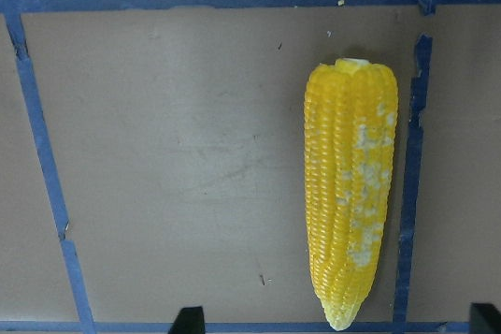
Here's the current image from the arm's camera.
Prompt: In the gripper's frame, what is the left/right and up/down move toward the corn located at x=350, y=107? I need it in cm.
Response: 1.4 cm right, then 7.8 cm up

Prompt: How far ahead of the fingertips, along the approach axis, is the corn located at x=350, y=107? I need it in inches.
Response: 2.9 in

